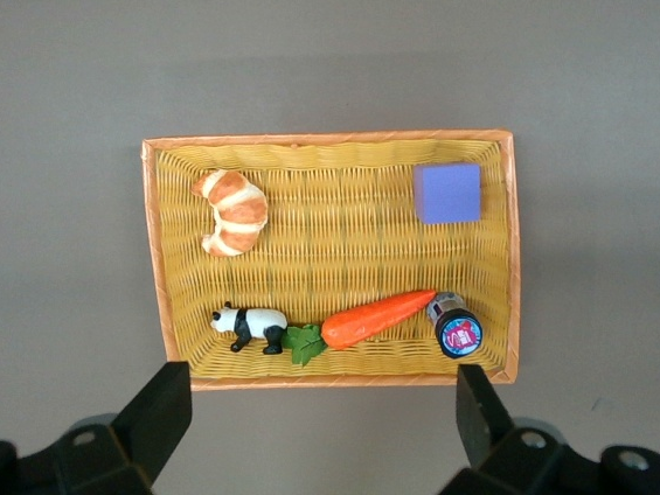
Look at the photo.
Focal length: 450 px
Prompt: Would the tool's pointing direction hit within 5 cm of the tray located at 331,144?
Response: No.

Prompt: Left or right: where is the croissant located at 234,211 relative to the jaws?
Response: left

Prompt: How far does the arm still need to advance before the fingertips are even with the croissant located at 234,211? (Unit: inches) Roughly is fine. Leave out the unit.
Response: 13

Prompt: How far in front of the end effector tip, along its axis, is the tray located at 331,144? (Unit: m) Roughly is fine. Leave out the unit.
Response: 0.33

